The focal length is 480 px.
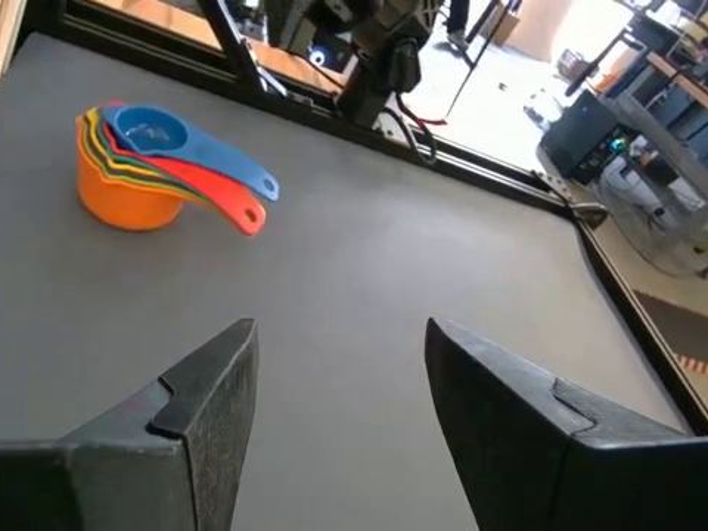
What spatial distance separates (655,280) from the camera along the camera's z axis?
299.4 centimetres

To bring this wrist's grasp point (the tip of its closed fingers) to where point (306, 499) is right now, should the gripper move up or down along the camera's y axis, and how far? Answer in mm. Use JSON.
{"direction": "down", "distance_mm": 121}

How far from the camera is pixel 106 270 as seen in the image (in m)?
0.318

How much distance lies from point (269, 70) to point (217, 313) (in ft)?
1.223

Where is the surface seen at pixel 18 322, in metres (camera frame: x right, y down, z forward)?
(-0.198, 0.034, 0.266)

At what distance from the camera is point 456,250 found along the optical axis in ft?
1.807

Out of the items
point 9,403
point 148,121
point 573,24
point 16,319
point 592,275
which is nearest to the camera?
point 9,403

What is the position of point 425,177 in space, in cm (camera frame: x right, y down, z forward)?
(9.1, -11.3, 63.3)

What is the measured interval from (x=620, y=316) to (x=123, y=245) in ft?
1.909

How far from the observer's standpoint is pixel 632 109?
3.351 meters

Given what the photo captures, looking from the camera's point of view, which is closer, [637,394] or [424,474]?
[424,474]

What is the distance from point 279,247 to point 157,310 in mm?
130

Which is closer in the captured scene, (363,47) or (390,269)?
(390,269)

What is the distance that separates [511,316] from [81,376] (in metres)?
0.404

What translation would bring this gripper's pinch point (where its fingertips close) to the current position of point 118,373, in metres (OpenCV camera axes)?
(-0.141, 0.047, 0.168)

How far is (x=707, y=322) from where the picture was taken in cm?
293.4

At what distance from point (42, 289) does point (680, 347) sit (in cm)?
295.8

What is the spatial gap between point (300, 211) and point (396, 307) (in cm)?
12.9

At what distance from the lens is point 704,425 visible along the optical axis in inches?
20.93

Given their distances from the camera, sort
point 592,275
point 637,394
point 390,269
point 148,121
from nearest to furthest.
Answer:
point 148,121
point 390,269
point 637,394
point 592,275

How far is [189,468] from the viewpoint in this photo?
0.198 feet

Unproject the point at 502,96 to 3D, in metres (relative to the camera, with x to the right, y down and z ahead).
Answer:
(1.206, -1.386, 4.063)

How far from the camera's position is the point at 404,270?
480mm

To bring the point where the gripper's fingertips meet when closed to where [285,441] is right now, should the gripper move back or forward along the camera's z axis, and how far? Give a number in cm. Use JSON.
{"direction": "forward", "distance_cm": 19.3}

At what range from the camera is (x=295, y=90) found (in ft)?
1.963

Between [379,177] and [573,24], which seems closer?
[379,177]

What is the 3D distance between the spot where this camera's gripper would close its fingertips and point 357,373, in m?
0.265
